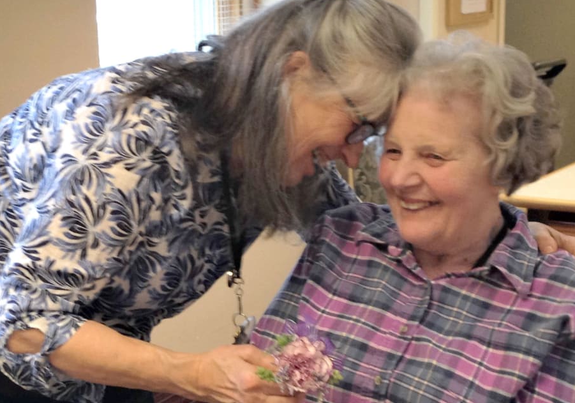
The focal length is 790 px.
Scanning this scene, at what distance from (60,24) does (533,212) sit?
3076 mm

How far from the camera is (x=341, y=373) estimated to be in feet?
4.94

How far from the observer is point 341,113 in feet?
4.45

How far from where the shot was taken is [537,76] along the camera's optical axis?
60.5 inches

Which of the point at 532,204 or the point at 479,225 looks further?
the point at 532,204

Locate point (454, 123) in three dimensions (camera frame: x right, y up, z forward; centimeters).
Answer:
(31, 14, 145)

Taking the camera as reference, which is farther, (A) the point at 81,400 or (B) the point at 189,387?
(A) the point at 81,400

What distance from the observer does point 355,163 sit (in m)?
1.44

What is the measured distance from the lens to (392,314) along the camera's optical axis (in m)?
1.54

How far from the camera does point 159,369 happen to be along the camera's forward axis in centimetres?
119

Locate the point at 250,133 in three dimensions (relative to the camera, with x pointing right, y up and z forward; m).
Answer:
(-0.06, 0.11, 1.33)

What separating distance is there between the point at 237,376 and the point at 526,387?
537mm

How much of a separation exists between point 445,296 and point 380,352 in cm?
17

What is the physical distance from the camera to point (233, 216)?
1.44 metres

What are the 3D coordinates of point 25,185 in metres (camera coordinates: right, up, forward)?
(-0.43, 0.03, 1.31)

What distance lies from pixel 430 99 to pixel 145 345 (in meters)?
0.67

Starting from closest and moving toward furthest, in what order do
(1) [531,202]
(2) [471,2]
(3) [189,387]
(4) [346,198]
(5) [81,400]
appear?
1. (3) [189,387]
2. (5) [81,400]
3. (4) [346,198]
4. (1) [531,202]
5. (2) [471,2]

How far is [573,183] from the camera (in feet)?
8.94

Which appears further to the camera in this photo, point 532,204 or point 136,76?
point 532,204

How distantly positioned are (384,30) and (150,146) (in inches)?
17.6

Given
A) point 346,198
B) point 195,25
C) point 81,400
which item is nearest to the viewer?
point 81,400

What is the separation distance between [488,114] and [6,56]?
4.33ft

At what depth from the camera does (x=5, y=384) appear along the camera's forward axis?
4.76 ft
